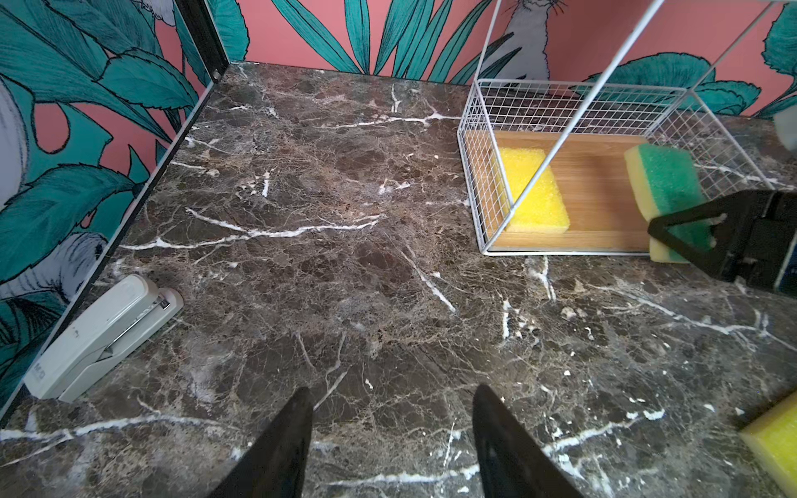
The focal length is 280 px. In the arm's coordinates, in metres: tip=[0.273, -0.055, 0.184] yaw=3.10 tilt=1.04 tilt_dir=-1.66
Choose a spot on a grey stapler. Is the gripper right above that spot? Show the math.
Grey stapler: pixel (102, 337)
Going straight down, the gripper lands at: (372, 421)
Gap right in the picture: about -0.220 m
Gap up in the picture: about 0.055 m
Picture right, in the arm's axes = (cos(yaw), sin(yaw)) = (cos(3.10), sin(3.10)) = (-0.999, 0.042)
Picture up, in the arm's axes = (-sin(yaw), cos(yaw)) = (-0.042, -0.999)
Move = gap right * picture right + gap up * picture up = -0.220 * (-0.999, 0.042) + 0.055 * (-0.042, -0.999) = (0.217, -0.064) m
Target = tip + move = (0.273, -0.055) + (0.217, -0.064) = (0.490, -0.119) m
Length of the move = sqrt(0.217^2 + (-0.064)^2) = 0.226 m
Lined up (within 0.02 m)? 0.226 >= 0.02, so no
